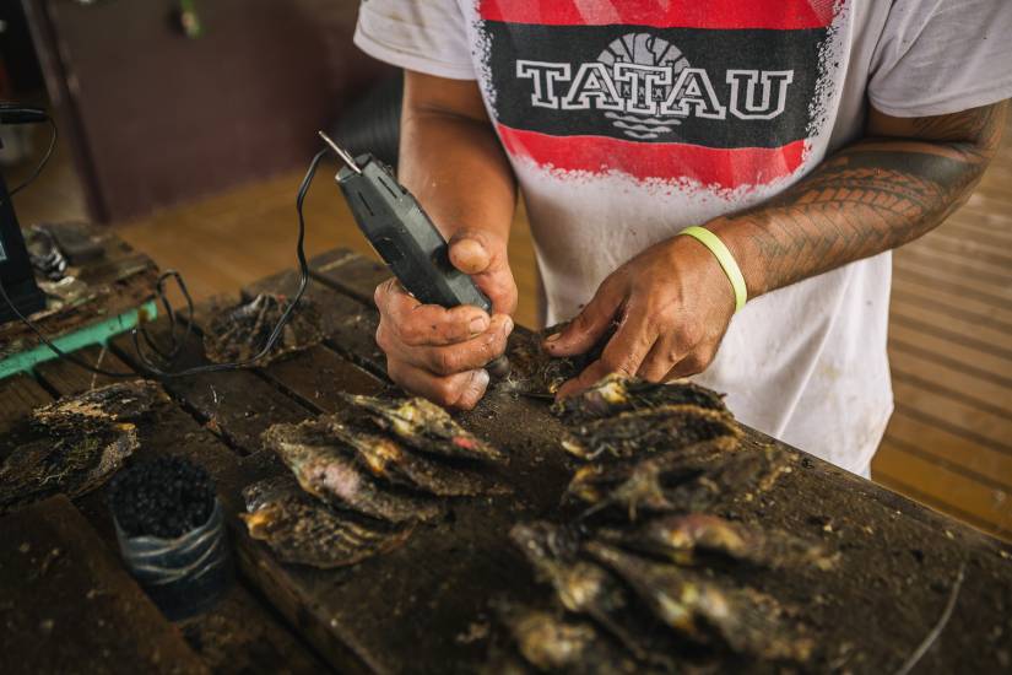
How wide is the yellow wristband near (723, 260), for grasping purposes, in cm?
Approximately 1.1 centimetres

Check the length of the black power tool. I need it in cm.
Approximately 19.2 centimetres

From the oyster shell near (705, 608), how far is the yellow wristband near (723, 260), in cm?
Approximately 26.5 centimetres

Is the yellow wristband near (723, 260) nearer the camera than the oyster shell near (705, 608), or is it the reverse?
The oyster shell

